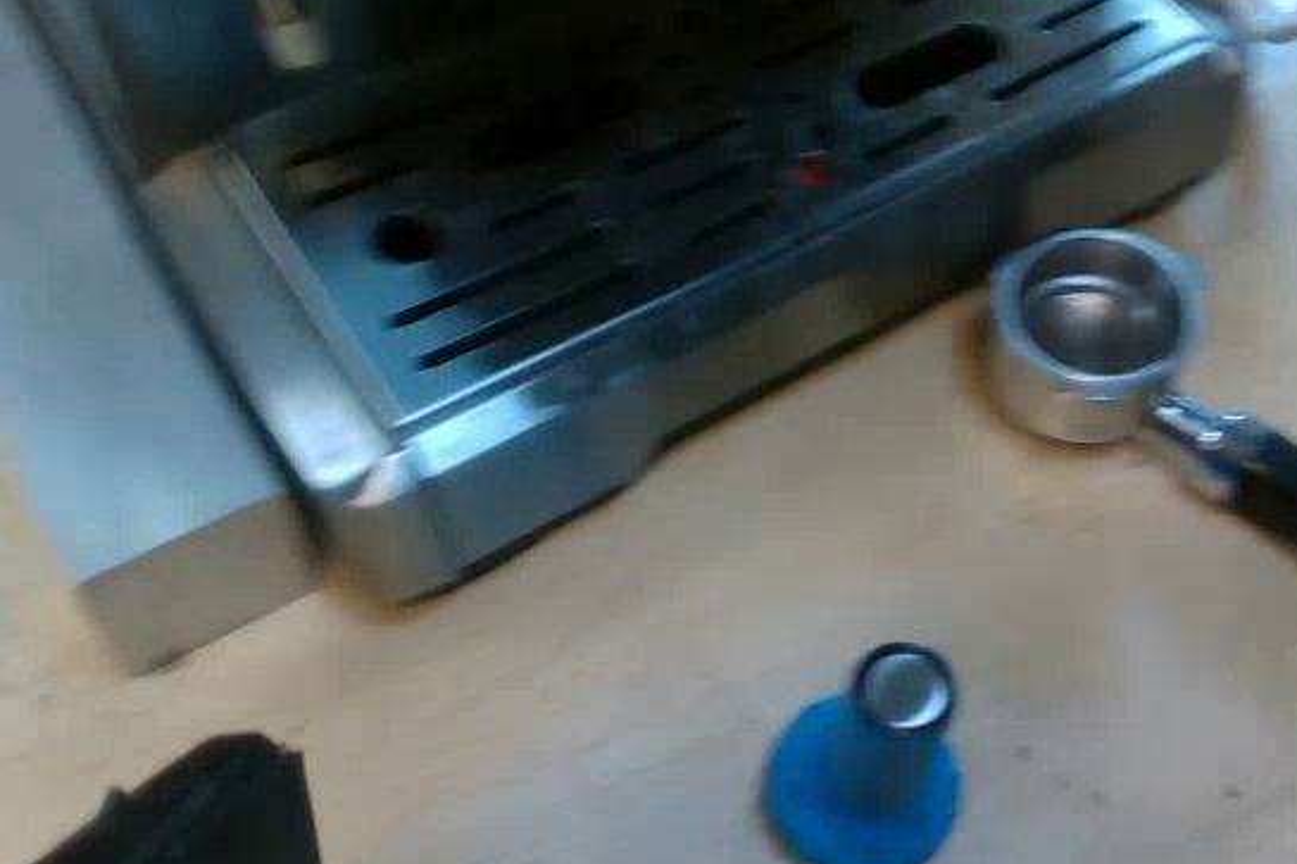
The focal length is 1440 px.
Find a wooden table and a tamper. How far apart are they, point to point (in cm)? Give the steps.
Wooden table: at (596, 615), depth ≈ 39.9 cm
Tamper: at (862, 769), depth ≈ 33.8 cm
Gap across the image ≈ 7.7 cm
Depth gap = 39.9 - 33.8 = 6.1 cm
Distance = sqrt(gap across the image^2 + depth gap^2) = sqrt(7.7^2 + 6.1^2) = 9.8 cm
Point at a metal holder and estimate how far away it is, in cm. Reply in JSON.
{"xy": [1091, 329], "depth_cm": 44.2}
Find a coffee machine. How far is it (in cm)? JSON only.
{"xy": [667, 210], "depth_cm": 40.3}
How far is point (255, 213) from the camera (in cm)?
38.8
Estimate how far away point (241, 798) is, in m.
0.102
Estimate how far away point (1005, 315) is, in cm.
42.1
